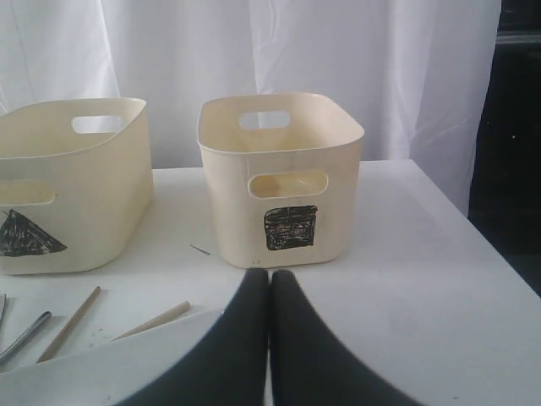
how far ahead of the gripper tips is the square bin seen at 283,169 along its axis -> 26.0 cm
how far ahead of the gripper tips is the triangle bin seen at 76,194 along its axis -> 29.1 cm
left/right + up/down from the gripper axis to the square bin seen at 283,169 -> right: 1.7 cm, down: 4.8 cm
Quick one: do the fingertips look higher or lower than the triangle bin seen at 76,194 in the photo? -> lower
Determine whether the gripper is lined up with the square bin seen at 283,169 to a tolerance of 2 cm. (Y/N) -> N
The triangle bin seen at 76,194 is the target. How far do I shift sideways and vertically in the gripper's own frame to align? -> left: 18.9 cm, down: 8.4 cm
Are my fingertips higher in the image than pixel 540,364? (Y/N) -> Y
